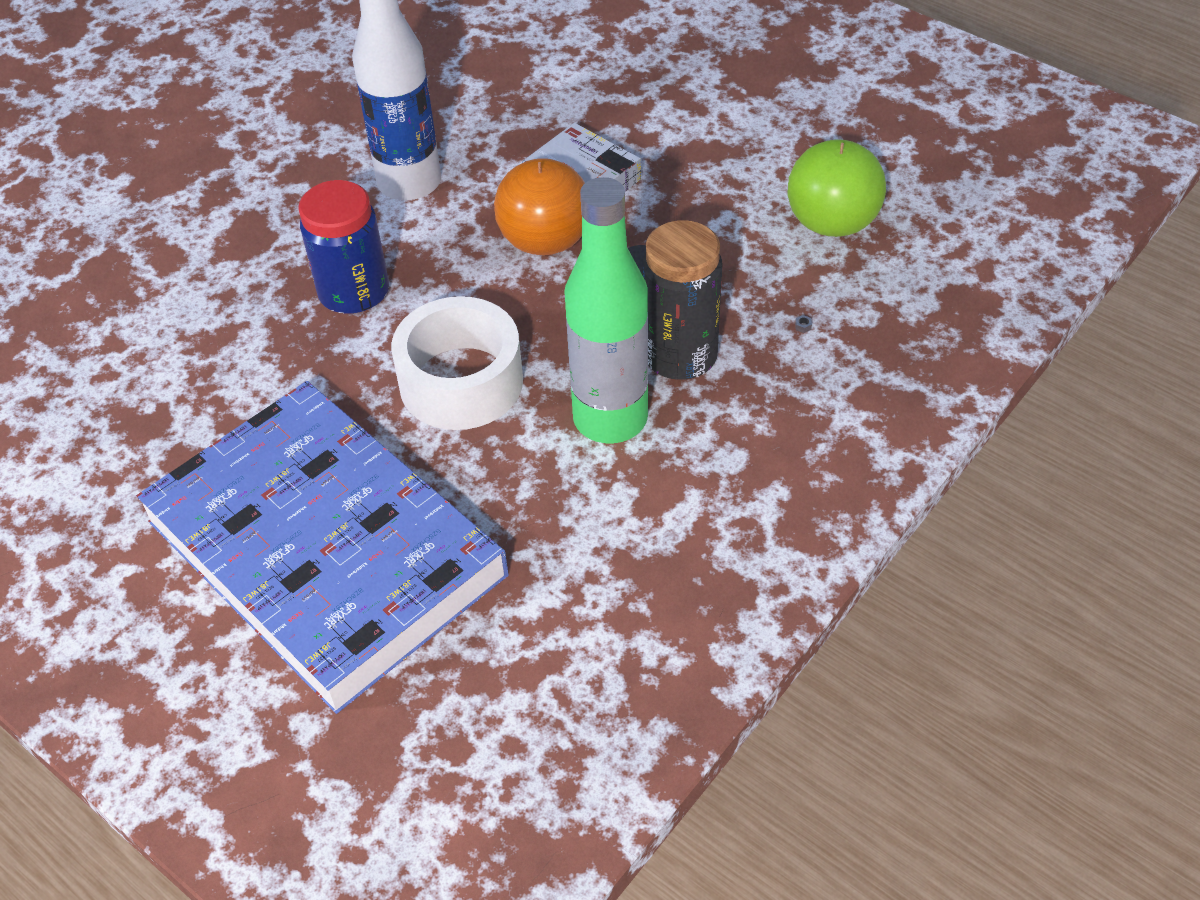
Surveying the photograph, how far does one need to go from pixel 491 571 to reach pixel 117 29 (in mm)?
815

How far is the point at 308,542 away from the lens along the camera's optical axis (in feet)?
3.375

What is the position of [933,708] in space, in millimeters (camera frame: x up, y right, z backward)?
(-353, 455, -1952)

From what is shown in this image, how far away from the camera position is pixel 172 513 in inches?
41.28

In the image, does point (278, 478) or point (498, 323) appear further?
point (498, 323)

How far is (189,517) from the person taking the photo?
3.431 feet

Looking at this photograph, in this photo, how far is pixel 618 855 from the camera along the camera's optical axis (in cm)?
90.9

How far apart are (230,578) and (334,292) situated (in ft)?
0.948

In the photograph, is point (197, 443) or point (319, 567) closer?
point (319, 567)

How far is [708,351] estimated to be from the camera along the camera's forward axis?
3.736 ft

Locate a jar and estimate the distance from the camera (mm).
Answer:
[343,246], 1151 mm

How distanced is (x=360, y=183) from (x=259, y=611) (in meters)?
0.487

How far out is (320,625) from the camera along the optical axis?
984 mm

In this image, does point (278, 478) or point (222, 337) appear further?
point (222, 337)

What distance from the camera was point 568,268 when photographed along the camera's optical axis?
4.083 feet

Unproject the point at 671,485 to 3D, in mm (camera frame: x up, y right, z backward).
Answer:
(-27, 55, -1093)

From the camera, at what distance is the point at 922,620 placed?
203.9 cm

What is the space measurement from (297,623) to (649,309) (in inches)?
14.11
